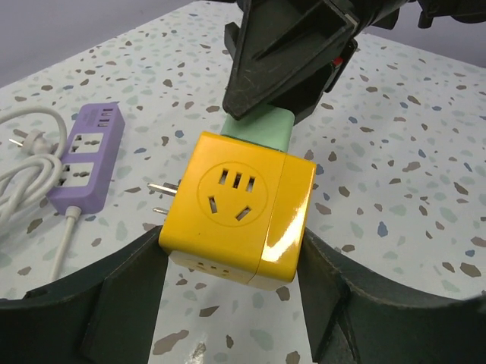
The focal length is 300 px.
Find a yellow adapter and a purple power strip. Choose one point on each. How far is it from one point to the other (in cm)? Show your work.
Yellow adapter: at (235, 224), depth ≈ 12.6 cm
Purple power strip: at (88, 159), depth ≈ 32.8 cm
Offset in the image plane ≈ 17.8 cm
Depth offset = 32.8 - 12.6 = 20.2 cm
Distance = sqrt(offset in the image plane^2 + depth offset^2) = sqrt(17.8^2 + 20.2^2) = 26.9 cm
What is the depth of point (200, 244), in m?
0.12
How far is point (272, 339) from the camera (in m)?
0.25
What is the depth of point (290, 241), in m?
0.12
